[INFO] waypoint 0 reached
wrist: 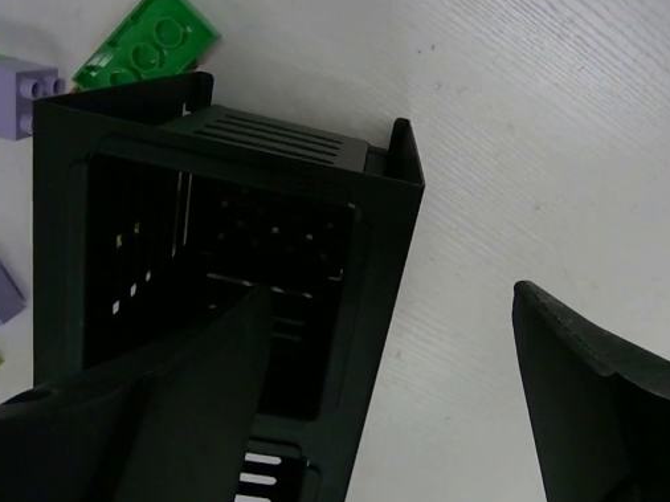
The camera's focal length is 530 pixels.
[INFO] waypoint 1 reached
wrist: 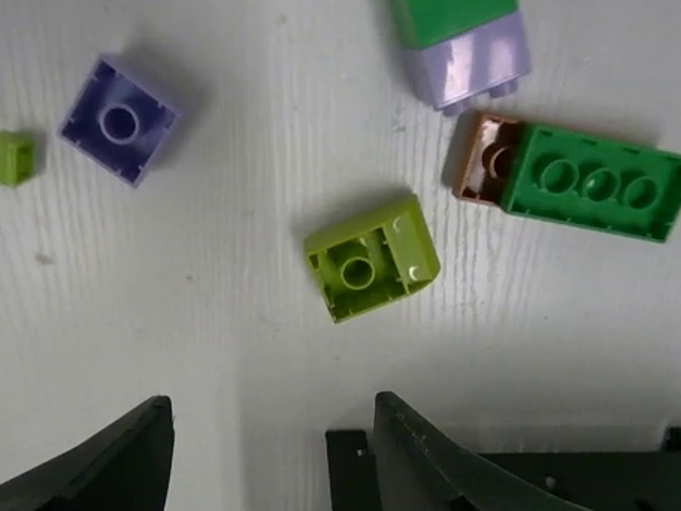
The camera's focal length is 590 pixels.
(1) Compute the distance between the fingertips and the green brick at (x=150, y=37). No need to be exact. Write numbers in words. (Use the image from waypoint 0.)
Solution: one hundred seventy-six millimetres
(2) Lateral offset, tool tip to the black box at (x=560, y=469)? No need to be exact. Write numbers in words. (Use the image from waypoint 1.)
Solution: one hundred twenty-one millimetres to the right
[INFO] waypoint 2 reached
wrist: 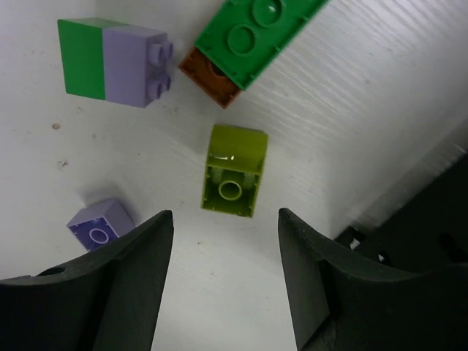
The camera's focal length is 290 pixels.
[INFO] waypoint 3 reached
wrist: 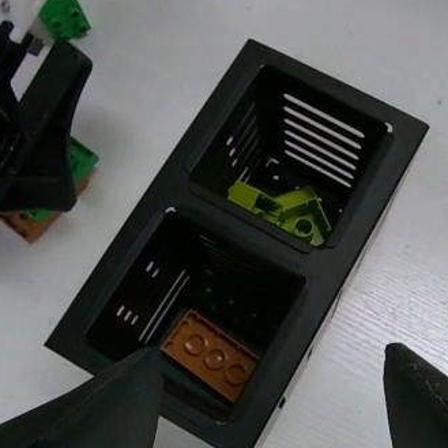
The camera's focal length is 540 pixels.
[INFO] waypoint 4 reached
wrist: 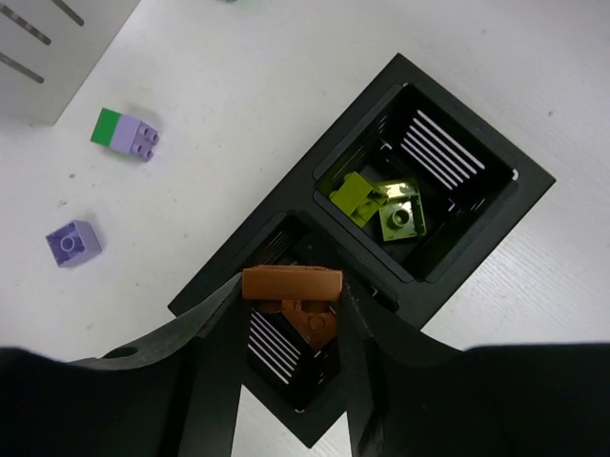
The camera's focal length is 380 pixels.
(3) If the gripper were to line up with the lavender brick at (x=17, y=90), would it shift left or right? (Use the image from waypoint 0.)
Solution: left
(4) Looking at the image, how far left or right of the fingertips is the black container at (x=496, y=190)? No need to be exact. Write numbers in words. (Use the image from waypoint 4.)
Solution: one hundred seven millimetres to the right
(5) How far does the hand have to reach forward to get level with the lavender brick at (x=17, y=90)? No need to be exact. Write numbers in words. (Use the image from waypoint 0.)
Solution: one hundred thirteen millimetres
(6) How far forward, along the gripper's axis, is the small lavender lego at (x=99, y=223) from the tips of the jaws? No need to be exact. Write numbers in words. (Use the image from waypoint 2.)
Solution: nineteen millimetres
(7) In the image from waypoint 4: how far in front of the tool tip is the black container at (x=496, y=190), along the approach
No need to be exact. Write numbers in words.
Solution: sixty-four millimetres
